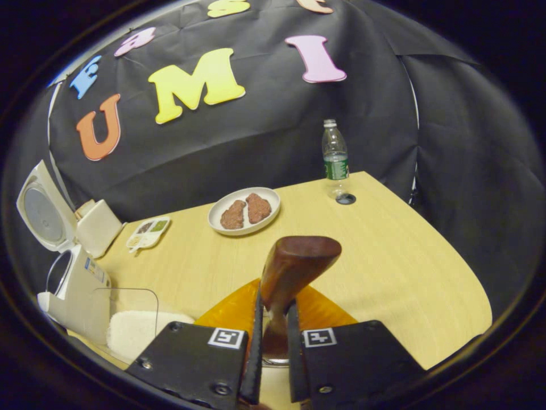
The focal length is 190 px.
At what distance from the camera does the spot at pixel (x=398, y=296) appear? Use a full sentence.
Measured from the camera, the spot at pixel (x=398, y=296) is 7.2 inches away.

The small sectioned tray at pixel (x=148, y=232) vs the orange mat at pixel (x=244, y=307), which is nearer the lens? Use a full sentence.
Of the small sectioned tray at pixel (x=148, y=232) and the orange mat at pixel (x=244, y=307), the shallower in depth is the orange mat.

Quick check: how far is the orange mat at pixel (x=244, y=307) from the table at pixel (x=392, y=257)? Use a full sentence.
As the crow flies, the orange mat at pixel (x=244, y=307) to the table at pixel (x=392, y=257) is 10.7 inches.

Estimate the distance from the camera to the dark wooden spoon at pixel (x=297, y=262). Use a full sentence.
The dark wooden spoon at pixel (x=297, y=262) lies at roughly 2.8 inches from the camera.

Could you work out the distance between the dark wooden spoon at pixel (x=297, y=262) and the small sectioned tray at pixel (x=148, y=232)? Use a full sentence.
The small sectioned tray at pixel (x=148, y=232) lies at a distance from the dark wooden spoon at pixel (x=297, y=262) of about 23.0 inches.

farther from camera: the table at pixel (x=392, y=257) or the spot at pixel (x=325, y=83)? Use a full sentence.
As for the table at pixel (x=392, y=257) and the spot at pixel (x=325, y=83), the farther away is the spot at pixel (x=325, y=83).

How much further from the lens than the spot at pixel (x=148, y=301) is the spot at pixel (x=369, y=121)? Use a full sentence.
Depth-wise, the spot at pixel (x=369, y=121) exceeds the spot at pixel (x=148, y=301) by 12.2 inches.

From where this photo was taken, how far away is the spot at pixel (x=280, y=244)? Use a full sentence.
In camera coordinates, the spot at pixel (x=280, y=244) has a depth of 3.0 inches.

